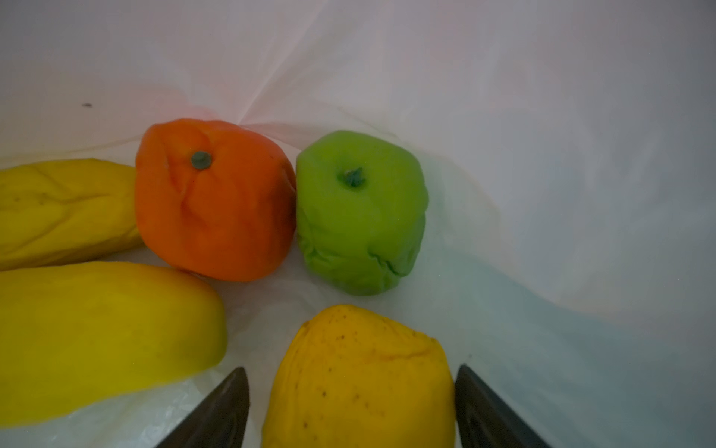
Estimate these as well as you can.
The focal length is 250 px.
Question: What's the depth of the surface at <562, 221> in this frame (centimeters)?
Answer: 19.1

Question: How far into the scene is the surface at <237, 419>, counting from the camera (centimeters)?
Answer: 8.2

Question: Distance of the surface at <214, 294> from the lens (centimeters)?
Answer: 11.1

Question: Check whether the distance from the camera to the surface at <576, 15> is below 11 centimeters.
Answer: no

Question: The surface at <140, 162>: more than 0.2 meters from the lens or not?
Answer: no

